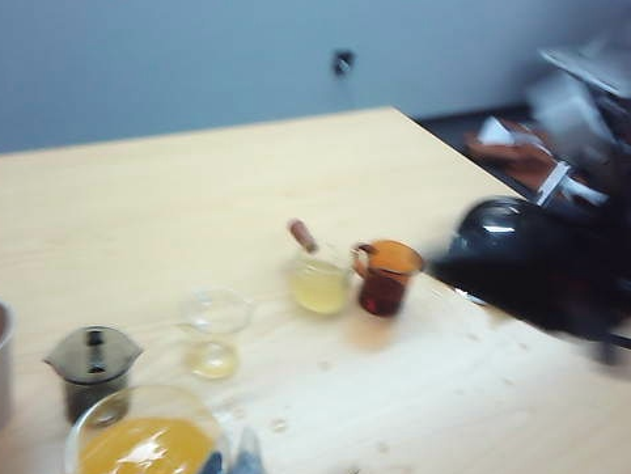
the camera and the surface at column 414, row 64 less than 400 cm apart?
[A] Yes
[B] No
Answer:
A
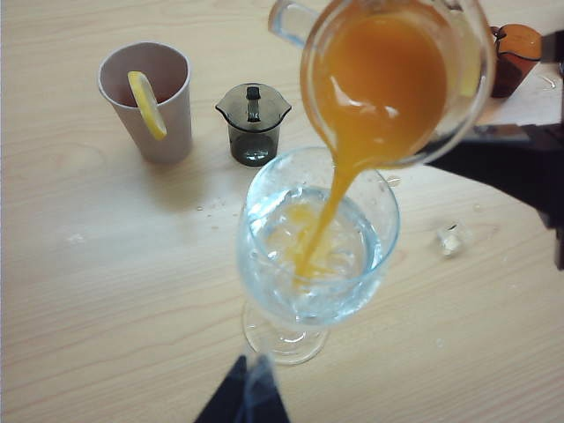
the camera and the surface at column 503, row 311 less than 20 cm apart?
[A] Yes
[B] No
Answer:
B
